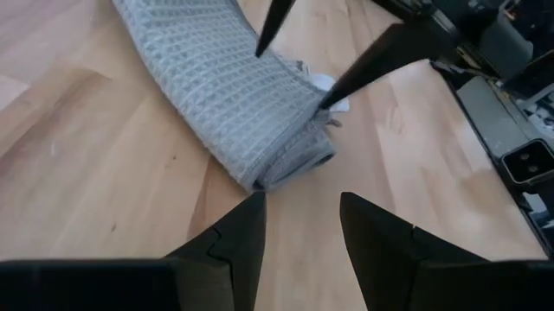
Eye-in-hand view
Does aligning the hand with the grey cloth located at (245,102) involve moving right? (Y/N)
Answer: N
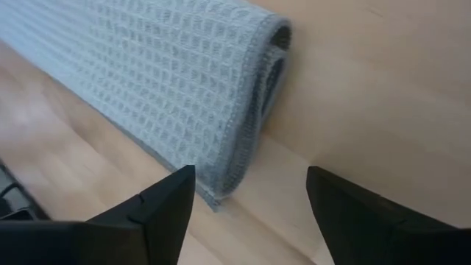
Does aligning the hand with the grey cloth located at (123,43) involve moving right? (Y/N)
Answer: N
